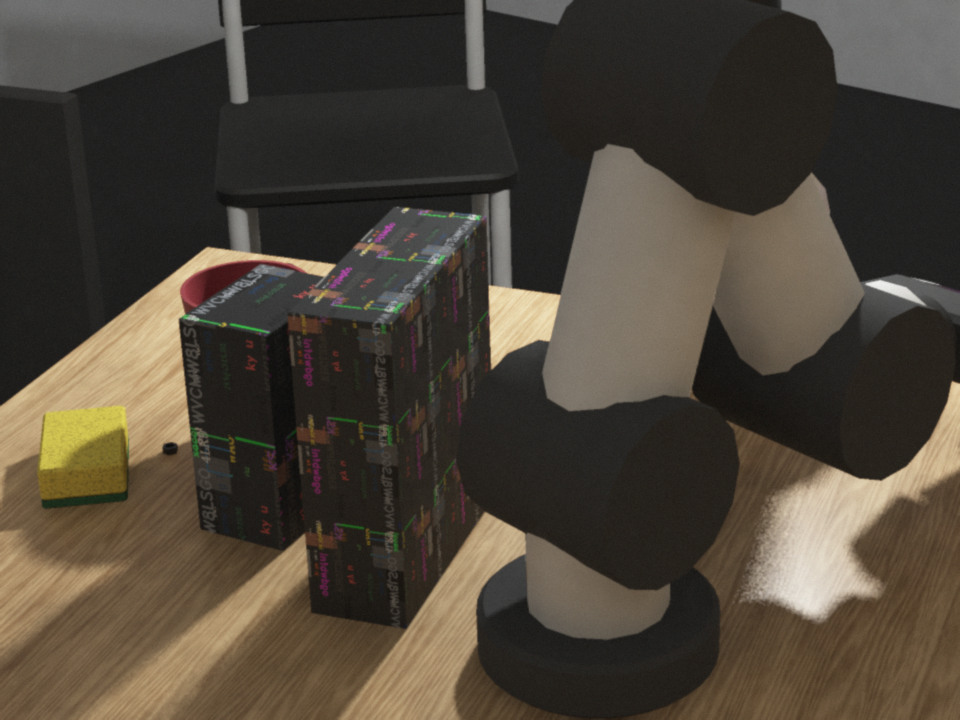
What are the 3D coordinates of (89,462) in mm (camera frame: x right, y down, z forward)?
(-255, 67, 1335)

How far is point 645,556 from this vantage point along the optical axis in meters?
1.081

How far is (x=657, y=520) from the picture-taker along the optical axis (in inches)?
42.43

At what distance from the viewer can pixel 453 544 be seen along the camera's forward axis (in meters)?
1.264

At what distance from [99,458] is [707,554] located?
40.1 cm

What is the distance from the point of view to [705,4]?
1.036 metres

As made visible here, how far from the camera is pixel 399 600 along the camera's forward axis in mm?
1192

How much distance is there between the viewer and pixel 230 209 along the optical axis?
9.603 ft

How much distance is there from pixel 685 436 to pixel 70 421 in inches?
19.67

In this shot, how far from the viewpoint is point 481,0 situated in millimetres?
3220

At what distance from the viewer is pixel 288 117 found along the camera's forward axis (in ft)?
10.445

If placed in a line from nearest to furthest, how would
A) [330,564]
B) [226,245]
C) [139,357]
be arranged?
[330,564]
[139,357]
[226,245]

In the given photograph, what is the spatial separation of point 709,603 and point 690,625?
0.082 ft

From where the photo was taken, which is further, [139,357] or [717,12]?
[139,357]

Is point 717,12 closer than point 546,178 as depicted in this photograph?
Yes

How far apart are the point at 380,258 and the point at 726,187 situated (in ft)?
0.813

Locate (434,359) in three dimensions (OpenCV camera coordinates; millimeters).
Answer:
(-26, 0, 1189)
